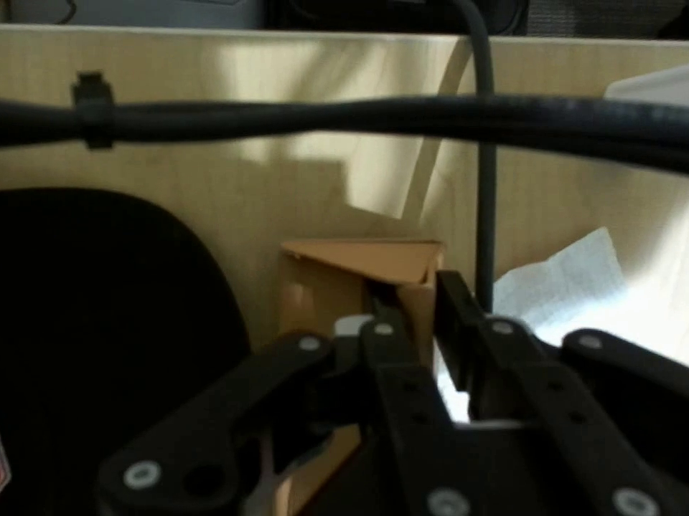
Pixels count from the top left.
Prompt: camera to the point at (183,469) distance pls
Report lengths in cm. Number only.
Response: 8.3

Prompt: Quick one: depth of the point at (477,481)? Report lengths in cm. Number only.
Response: 7.4

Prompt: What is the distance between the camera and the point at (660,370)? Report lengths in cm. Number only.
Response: 11.4

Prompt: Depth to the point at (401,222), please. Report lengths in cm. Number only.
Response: 21.8

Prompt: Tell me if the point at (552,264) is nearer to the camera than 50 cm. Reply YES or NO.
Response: YES.

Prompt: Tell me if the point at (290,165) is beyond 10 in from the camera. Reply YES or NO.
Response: NO.

